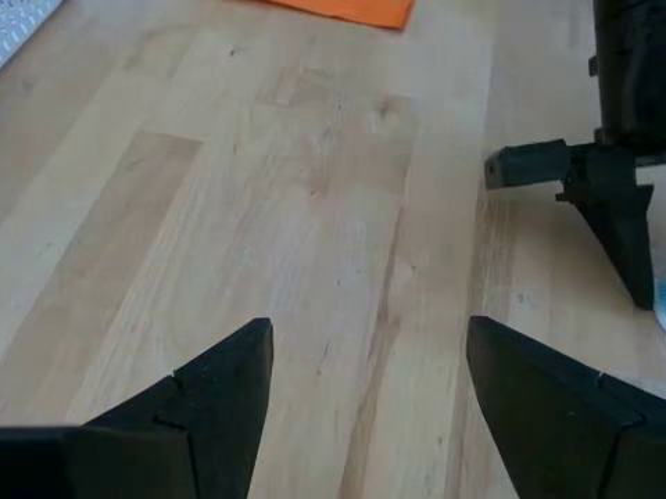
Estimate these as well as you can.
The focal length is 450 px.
(1) If I'm looking through this camera, how far away is the spot at <2, 250>? Roughly is fine.
Solution: 260 mm
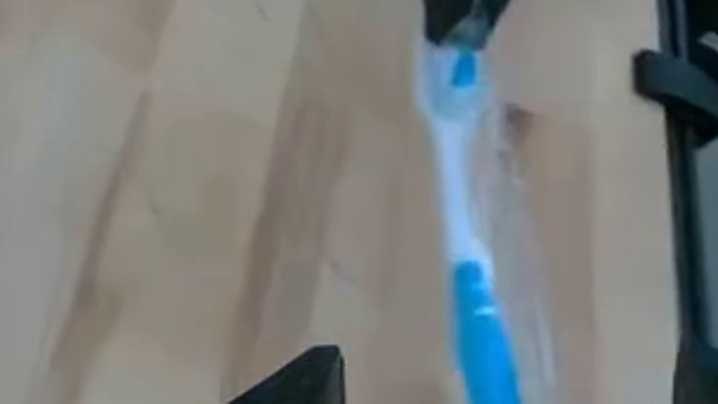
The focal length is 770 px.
(2) If I'm looking through this camera, how far away is the spot at <492, 126>? Roughly is fine.
Solution: 323 mm
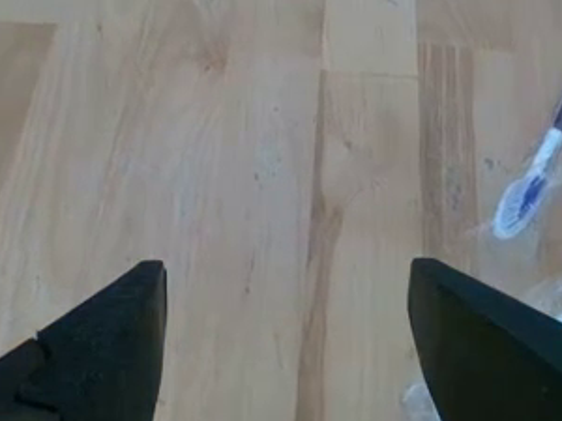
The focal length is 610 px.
(3) If I'm looking through this camera, how far away is the spot at <62, 184>? Roughly is fine.
Solution: 266 mm
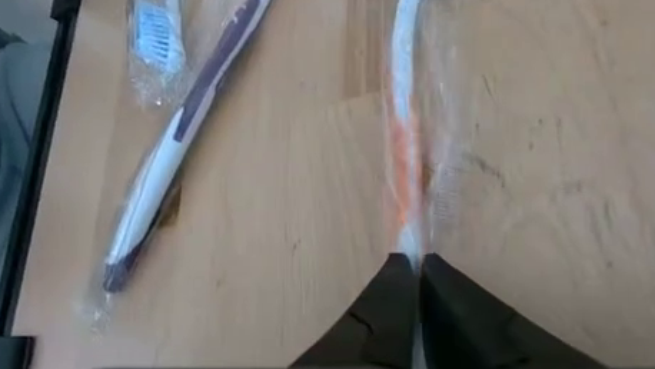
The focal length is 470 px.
(4) If I'm looking through this camera, how far away is the spot at <396, 102>? Roughly is fine.
Solution: 115 mm
